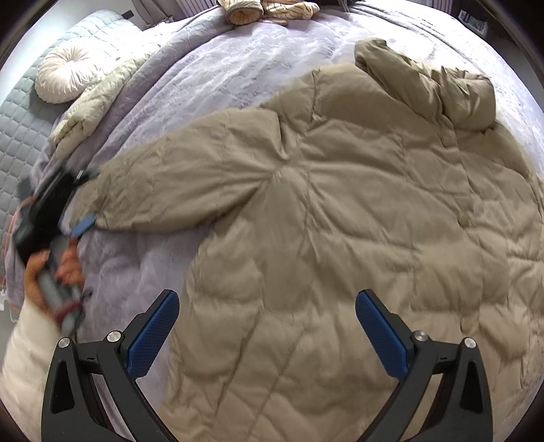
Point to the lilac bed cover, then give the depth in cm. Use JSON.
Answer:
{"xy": [238, 68], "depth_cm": 31.6}

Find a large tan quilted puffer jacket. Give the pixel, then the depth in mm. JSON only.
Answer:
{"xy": [340, 210], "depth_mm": 180}

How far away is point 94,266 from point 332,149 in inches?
15.86

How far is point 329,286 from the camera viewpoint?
6.35 inches

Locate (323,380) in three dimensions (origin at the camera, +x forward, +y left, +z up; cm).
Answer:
(13.4, -4.6, -11.6)

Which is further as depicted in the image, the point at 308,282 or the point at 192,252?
the point at 192,252

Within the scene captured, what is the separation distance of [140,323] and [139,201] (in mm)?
228

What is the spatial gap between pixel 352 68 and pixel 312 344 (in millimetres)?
299

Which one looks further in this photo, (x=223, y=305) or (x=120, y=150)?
(x=120, y=150)

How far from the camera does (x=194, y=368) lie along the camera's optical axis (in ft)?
0.54

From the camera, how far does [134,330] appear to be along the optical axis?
7.1 cm

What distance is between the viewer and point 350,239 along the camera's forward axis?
6.71 inches

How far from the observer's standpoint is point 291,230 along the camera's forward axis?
18.4 cm

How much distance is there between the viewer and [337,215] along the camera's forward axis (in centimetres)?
17.9

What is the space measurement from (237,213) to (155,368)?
210mm

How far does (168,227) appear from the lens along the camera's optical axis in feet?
0.76

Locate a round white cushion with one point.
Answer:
[64, 74]

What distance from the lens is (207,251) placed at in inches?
7.90

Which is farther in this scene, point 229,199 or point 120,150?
point 120,150

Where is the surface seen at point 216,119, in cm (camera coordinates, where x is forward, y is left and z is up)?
(24.8, 6.7, 15.3)
